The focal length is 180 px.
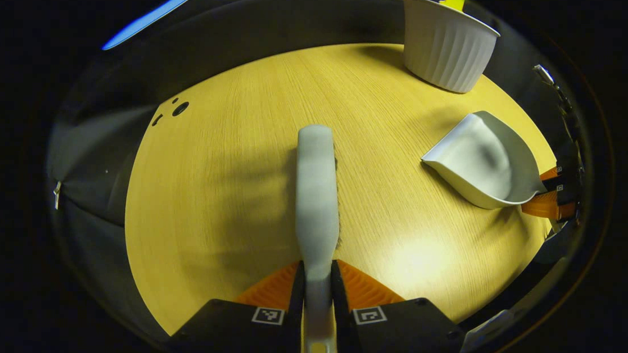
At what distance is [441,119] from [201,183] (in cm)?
37.0

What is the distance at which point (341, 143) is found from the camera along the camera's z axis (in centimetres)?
21.7

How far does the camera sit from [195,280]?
0.15 metres

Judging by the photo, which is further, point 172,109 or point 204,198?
point 172,109

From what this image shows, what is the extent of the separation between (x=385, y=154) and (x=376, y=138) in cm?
2.9

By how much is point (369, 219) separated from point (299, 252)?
0.263ft

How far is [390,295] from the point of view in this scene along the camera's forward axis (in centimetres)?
7.9

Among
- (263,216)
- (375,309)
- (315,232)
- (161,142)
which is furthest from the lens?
(161,142)

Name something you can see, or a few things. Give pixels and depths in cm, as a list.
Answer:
- small broom [317,200]: 13.0 cm

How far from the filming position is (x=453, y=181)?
6.78 inches

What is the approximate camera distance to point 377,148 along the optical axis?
8.19 inches

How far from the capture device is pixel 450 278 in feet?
0.41

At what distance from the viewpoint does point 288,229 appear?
7.07 inches

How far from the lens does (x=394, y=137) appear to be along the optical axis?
213 millimetres

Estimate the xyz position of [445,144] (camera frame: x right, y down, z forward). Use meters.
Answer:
(0.181, -0.051, 0.198)

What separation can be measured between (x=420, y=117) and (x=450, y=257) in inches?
8.68

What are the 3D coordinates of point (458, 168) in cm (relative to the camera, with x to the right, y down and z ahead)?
(18.8, -1.4, 18.2)
